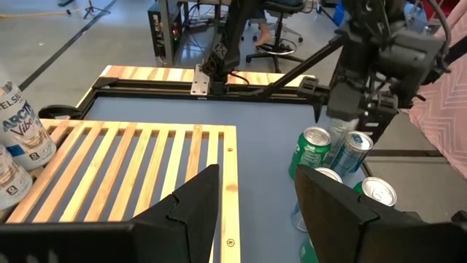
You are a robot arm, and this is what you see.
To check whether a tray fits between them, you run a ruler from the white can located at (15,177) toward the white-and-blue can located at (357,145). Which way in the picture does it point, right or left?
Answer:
Right
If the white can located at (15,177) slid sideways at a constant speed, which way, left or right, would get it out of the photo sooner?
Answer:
Left
